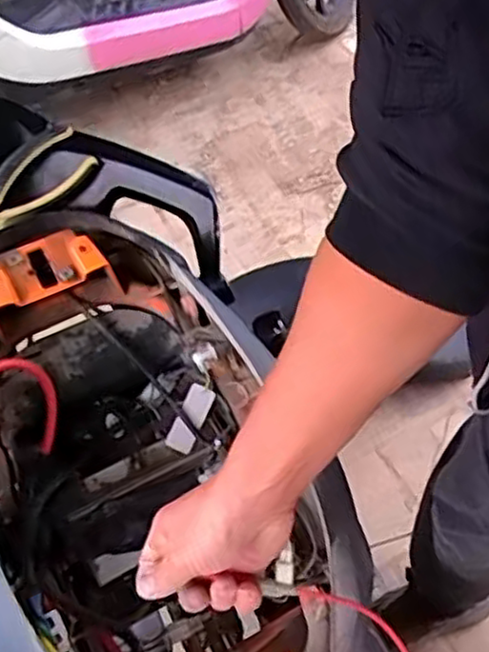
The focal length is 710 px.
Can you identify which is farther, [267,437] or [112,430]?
[112,430]

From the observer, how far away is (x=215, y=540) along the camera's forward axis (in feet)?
1.466

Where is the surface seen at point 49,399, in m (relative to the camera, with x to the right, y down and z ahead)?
(-0.172, 0.066, 0.656)

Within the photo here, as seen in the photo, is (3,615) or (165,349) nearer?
(3,615)

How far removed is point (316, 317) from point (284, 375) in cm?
4.5

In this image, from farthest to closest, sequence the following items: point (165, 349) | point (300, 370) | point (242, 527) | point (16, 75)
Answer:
point (16, 75) → point (165, 349) → point (242, 527) → point (300, 370)

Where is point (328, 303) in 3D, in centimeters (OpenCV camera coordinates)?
(4.7, -1.2, 38.7)

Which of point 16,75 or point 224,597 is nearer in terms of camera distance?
point 224,597

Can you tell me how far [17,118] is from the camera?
675 millimetres

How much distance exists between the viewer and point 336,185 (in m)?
1.853

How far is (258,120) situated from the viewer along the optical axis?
207.9cm

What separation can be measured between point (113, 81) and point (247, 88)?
0.402 m

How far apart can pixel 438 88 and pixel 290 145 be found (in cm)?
176.1

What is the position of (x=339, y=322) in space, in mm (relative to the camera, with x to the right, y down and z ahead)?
(53, -2, 385)

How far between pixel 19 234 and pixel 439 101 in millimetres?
448

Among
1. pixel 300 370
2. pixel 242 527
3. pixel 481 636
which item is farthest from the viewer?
pixel 481 636

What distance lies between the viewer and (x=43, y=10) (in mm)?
1873

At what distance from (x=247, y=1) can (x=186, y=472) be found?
1.706 metres

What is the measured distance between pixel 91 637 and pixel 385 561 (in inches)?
26.47

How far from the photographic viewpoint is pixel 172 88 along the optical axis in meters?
2.194

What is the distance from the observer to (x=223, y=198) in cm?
185.3

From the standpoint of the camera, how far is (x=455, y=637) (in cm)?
103.1

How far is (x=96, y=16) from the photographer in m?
1.919
